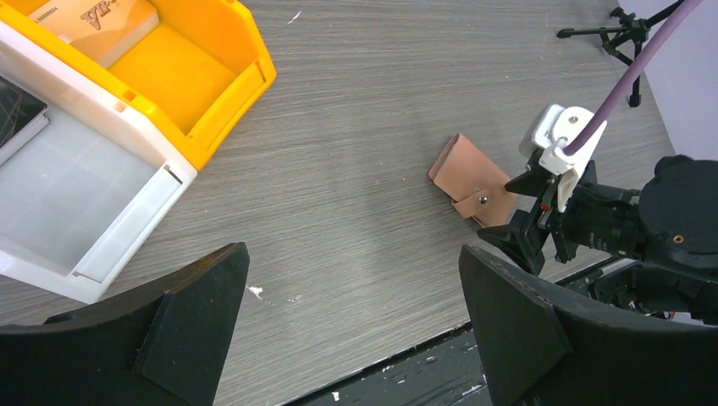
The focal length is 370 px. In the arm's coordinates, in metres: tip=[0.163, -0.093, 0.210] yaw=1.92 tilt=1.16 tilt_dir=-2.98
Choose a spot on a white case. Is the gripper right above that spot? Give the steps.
White case: at (77, 187)
Going straight down, the gripper lands at: (265, 276)
Gap right in the image: about -0.151 m
Gap up in the image: about 0.066 m
Image right, in the arm's axes = (cos(yaw), sin(yaw)) = (cos(1.92), sin(1.92)) = (-0.342, 0.940)
Image up, in the arm's axes = (-sin(yaw), cos(yaw)) = (-0.940, -0.342)
Move = gap right * image right + gap up * image up = -0.151 * (-0.342, 0.940) + 0.066 * (-0.940, -0.342) = (-0.010, -0.165) m
Target = tip + move = (0.163, -0.093) + (-0.010, -0.165) = (0.153, -0.258) m
Distance to move = sqrt((-0.010)^2 + (-0.165)^2) = 0.165 m
Lined up (within 0.02 m)? 0.165 >= 0.02, so no
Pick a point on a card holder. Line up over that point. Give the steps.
Card holder: at (469, 173)
Going straight down, the gripper lands at: (265, 276)
Gap right in the image: about 0.229 m
Gap up in the image: about 0.124 m
Image right, in the arm's axes = (cos(yaw), sin(yaw)) = (cos(1.92), sin(1.92)) = (-0.342, 0.940)
Image up, in the arm's axes = (-sin(yaw), cos(yaw)) = (-0.940, -0.342)
Move = gap right * image right + gap up * image up = 0.229 * (-0.342, 0.940) + 0.124 * (-0.940, -0.342) = (-0.195, 0.173) m
Target = tip + move = (0.163, -0.093) + (-0.195, 0.173) = (-0.032, 0.080) m
Distance to move = sqrt((-0.195)^2 + 0.173^2) = 0.261 m
Lined up before the move (within 0.02 m)? 0.261 >= 0.02, so no
